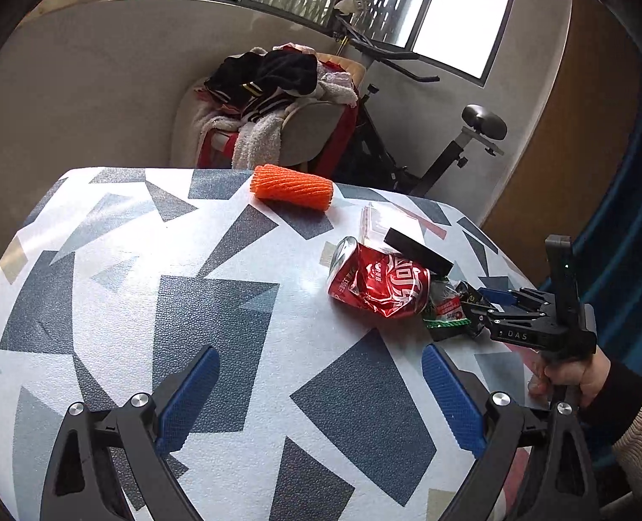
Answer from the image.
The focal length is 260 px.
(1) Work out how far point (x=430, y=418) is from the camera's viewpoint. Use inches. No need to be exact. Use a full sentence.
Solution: Looking through the camera, point (x=430, y=418) is about 7 inches away.
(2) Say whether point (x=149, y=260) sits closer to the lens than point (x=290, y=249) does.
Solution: yes
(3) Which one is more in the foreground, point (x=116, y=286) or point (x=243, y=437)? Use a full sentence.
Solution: Comparing point (x=116, y=286) and point (x=243, y=437), the smaller distance from the camera belongs to point (x=243, y=437).
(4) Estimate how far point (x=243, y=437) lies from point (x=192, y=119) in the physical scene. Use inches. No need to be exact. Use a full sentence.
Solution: distance from point (x=192, y=119) to point (x=243, y=437) is roughly 39 inches
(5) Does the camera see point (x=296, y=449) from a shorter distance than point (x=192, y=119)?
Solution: yes
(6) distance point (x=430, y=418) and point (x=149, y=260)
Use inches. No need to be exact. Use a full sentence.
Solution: Point (x=430, y=418) and point (x=149, y=260) sit about 12 inches from each other.
